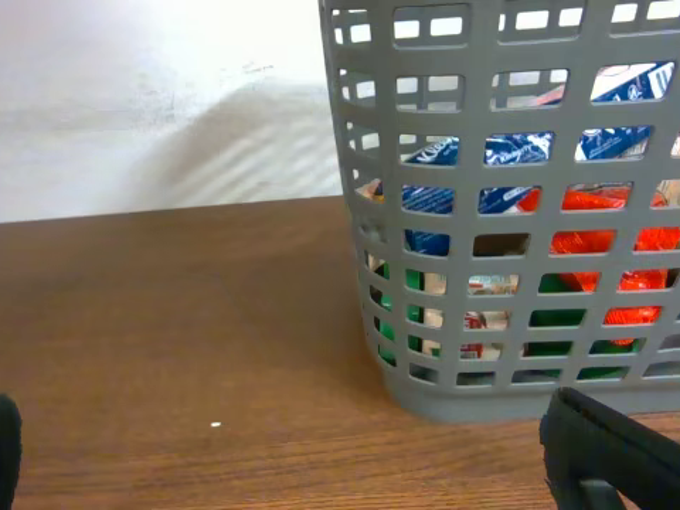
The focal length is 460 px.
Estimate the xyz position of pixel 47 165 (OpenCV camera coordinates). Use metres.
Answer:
(-0.379, -0.117, 0.569)

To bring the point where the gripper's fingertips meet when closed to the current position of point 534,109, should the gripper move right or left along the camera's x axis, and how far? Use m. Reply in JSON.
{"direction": "right", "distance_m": 0.077}

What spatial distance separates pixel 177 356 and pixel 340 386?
135 millimetres

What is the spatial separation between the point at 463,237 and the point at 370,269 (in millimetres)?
63

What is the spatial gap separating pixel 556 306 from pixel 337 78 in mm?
150

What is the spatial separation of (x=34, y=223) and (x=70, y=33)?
0.25 metres

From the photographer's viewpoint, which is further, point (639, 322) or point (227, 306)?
point (227, 306)

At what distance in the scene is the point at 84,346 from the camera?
37.5 cm

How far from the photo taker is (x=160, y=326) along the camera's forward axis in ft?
1.29

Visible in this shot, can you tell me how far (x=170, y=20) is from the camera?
1.661 feet

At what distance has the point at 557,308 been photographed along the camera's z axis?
0.23m

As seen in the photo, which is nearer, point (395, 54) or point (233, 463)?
point (395, 54)

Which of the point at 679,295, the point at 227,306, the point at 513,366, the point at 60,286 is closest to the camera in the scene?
the point at 679,295

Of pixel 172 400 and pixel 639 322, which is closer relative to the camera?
pixel 639 322

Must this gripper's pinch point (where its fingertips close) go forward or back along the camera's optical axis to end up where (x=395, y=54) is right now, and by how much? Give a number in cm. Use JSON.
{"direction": "forward", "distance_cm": 7.1}

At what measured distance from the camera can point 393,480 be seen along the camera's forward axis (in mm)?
268

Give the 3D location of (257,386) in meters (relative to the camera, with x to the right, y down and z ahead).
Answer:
(-0.061, 0.096, 0.332)

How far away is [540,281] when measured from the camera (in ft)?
0.75

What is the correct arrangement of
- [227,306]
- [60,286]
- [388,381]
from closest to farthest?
[388,381], [227,306], [60,286]

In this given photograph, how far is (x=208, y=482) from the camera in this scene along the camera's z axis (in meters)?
0.27

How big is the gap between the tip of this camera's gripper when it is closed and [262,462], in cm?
21.0

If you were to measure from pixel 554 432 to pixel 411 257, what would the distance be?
127 millimetres

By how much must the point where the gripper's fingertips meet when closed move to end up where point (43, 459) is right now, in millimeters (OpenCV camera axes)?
(-44, 1, -19)

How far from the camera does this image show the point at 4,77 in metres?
0.51

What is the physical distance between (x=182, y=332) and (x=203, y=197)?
0.27 m

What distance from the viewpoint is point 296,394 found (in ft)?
1.07

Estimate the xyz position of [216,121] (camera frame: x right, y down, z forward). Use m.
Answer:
(-0.155, -0.167, 0.565)
